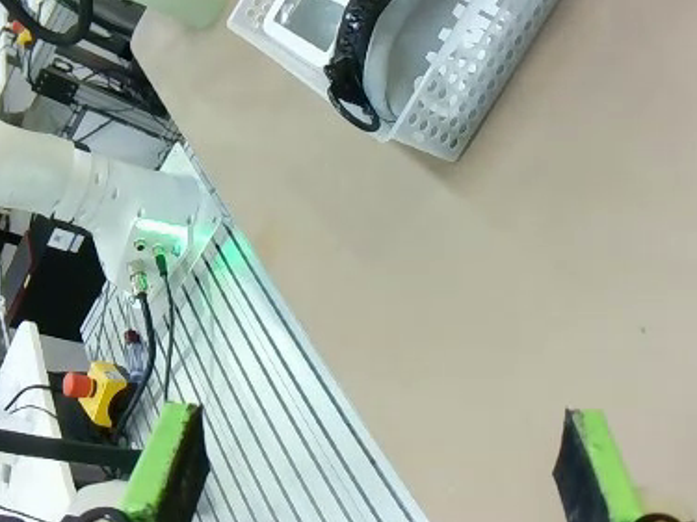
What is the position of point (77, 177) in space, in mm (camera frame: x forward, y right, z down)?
(857, -367, -109)

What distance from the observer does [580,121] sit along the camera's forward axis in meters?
0.40

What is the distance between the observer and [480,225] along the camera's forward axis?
0.45 metres

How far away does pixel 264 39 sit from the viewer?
0.60 metres

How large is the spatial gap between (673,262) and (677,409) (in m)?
0.08

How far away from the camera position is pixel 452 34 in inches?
15.91

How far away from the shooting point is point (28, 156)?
79.4 cm

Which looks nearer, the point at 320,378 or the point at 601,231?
the point at 601,231

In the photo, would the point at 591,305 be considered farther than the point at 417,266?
No

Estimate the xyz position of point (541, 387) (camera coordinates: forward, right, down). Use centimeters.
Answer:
(38.3, 11.3, 7.5)

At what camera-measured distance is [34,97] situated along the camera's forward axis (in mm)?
2452

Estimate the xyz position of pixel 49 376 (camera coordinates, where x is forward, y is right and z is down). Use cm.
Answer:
(110.4, -52.7, 21.0)

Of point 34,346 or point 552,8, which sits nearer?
point 552,8

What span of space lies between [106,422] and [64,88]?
1.89 metres

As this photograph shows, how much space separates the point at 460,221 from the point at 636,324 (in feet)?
0.49

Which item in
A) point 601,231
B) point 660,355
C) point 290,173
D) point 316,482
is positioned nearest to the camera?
point 660,355

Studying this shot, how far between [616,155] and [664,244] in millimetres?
66

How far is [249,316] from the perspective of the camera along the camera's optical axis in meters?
0.84

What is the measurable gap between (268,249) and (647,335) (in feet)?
1.17

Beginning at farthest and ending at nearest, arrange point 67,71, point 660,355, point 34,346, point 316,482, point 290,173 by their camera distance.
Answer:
point 67,71 > point 34,346 > point 316,482 > point 290,173 > point 660,355

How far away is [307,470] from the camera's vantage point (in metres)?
0.70

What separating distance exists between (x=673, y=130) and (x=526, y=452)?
207 mm

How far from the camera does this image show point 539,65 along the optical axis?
0.44 metres
